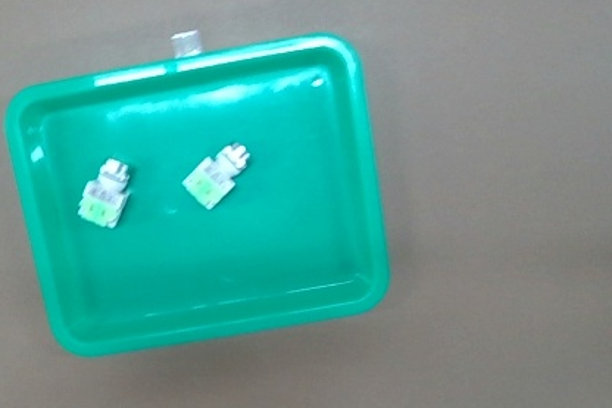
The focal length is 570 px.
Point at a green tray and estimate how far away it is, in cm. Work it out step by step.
Location: (289, 252)
Opposite edges: (27, 227), (373, 167)
Size in the image = √((373 - 27)² + (227 - 167)²) = 351 px
Actual size ≈ 32.7 cm
Distance = focal length × actual size / size in the image = 570 × 32.7 / 351 = 53.1 cm
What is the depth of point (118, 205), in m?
0.534
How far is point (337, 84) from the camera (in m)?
0.531
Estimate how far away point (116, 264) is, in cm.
57.4
